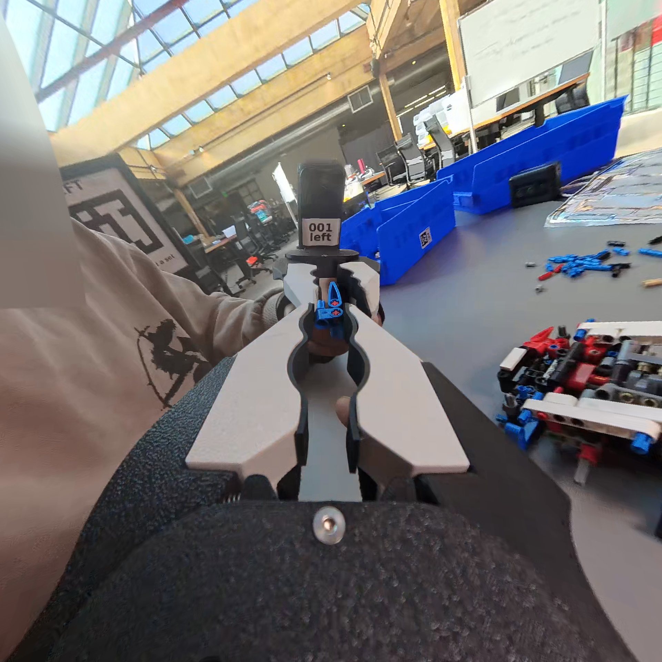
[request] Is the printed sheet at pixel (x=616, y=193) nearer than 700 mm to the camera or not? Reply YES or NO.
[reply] YES
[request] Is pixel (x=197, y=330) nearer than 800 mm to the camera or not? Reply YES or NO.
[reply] YES
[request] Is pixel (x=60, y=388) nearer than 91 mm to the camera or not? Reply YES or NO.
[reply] NO
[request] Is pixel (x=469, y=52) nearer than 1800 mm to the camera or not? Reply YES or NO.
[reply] NO
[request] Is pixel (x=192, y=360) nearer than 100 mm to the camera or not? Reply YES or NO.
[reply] NO
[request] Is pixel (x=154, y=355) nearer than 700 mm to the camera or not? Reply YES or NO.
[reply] YES
